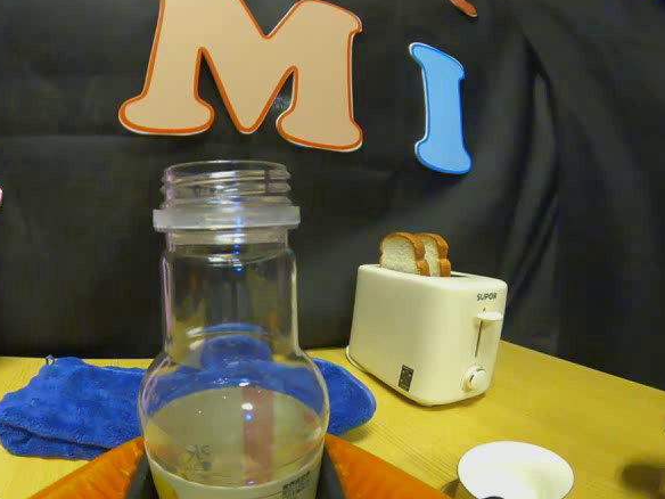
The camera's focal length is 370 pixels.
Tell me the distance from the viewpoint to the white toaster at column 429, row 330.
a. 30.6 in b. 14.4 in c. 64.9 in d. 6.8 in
b. 14.4 in
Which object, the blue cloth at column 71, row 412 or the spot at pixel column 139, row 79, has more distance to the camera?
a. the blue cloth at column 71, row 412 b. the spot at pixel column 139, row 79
b. the spot at pixel column 139, row 79
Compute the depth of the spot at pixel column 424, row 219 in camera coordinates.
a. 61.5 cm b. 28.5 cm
a. 61.5 cm
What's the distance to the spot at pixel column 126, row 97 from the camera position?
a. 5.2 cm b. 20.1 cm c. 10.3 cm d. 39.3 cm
d. 39.3 cm
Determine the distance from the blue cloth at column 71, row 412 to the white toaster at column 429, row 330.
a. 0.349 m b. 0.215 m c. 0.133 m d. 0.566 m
a. 0.349 m
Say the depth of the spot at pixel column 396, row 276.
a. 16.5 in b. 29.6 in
a. 16.5 in
